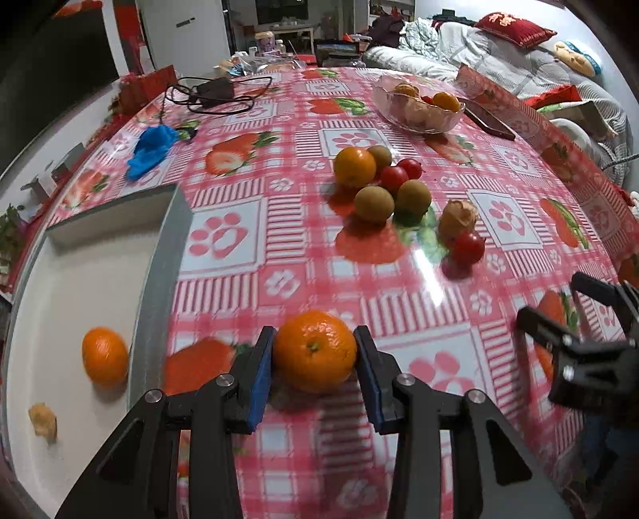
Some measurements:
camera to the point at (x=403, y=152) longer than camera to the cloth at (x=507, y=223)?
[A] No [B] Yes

[B]

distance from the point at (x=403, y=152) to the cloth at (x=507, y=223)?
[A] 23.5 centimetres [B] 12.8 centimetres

[B]

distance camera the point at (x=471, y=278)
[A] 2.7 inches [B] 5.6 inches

[B]

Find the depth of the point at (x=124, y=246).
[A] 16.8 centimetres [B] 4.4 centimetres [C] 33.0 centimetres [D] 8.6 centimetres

[A]

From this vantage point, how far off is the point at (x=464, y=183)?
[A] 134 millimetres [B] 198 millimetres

[B]

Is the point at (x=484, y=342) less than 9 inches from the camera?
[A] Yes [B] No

[A]

